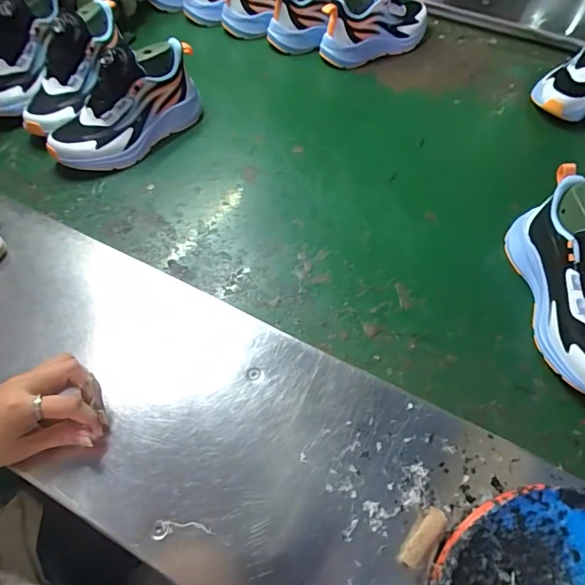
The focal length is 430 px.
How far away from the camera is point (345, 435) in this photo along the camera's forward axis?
40.3cm

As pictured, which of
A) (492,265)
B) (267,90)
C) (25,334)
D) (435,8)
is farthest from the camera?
(435,8)

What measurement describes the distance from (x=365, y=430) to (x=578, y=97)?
63.9 cm

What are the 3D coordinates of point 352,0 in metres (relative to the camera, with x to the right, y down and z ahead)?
(0.099, -0.481, 0.710)

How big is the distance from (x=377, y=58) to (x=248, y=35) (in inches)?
9.63

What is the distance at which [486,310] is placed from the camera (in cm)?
51.5

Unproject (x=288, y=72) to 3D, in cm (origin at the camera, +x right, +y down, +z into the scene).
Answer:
(-0.8, -40.2, 78.9)

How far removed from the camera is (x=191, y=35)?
83.4cm

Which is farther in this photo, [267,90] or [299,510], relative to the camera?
[267,90]

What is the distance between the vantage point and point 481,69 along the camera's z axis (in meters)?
0.779

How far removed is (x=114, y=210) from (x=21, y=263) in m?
0.135

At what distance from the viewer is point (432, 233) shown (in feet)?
1.912

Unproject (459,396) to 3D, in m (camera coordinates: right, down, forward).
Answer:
(0.175, 0.109, 0.452)

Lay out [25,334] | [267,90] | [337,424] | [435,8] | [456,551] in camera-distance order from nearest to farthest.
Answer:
[456,551]
[337,424]
[25,334]
[267,90]
[435,8]

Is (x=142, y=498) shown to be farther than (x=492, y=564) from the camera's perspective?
Yes

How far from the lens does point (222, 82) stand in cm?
77.3

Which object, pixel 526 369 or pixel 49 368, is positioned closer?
pixel 49 368

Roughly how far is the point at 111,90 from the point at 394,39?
0.506 meters

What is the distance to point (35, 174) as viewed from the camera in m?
0.623

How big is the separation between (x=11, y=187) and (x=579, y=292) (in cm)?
71.7

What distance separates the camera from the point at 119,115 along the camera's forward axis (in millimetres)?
598

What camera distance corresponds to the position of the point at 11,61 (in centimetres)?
64.3

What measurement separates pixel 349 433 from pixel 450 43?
30.98 inches
